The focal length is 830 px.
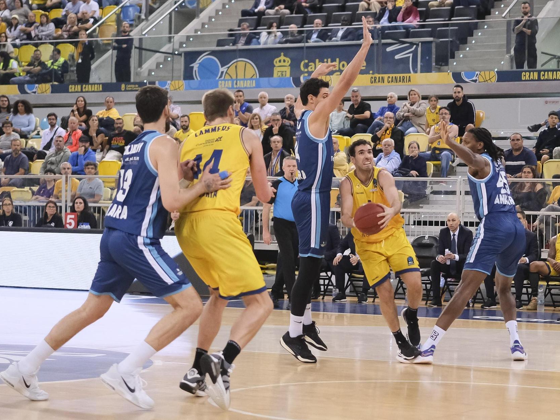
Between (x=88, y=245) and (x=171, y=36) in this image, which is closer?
(x=88, y=245)

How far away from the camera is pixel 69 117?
806 inches

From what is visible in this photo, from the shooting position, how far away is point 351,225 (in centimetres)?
716

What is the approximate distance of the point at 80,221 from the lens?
49.5 feet

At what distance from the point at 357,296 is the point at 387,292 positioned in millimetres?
7165

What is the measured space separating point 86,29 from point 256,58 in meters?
6.69

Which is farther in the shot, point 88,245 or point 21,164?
point 21,164

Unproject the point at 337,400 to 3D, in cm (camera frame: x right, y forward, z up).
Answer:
(36, 523, -120)

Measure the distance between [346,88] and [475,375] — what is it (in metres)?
2.44

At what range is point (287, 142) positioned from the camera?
15858mm

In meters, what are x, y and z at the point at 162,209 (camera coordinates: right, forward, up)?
(-0.71, 5.09, 0.01)

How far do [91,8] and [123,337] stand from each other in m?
18.9

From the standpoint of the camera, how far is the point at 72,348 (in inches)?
292

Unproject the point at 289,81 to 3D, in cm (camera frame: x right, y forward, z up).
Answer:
(22, 1995, 309)

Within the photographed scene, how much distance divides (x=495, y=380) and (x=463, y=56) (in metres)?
12.8

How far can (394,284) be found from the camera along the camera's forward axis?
14.5 metres

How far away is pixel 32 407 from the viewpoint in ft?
16.0

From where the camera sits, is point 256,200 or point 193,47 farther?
point 193,47

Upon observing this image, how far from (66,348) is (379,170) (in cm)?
322

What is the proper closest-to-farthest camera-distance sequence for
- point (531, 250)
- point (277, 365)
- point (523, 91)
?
1. point (277, 365)
2. point (531, 250)
3. point (523, 91)

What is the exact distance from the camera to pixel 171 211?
16.4 ft

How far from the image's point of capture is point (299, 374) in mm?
6309

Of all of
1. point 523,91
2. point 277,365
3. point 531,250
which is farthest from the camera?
point 523,91
